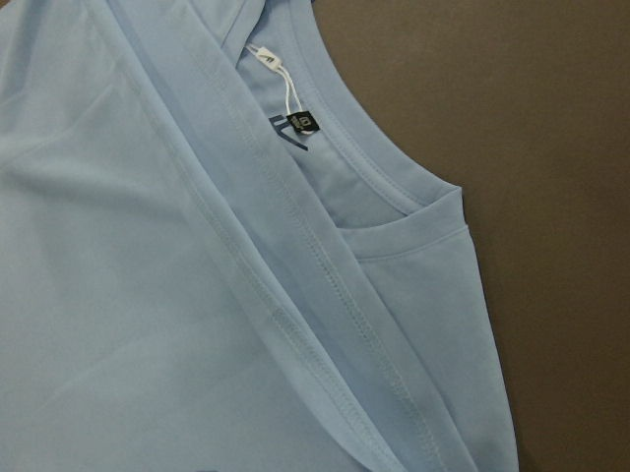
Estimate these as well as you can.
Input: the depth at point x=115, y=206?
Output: 31.0 cm
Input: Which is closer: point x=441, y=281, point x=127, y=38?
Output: point x=441, y=281
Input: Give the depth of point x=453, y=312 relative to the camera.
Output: 21.9 cm
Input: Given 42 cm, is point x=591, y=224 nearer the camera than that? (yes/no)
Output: yes
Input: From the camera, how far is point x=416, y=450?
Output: 21.5 cm
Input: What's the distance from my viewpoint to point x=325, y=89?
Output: 26.2 cm
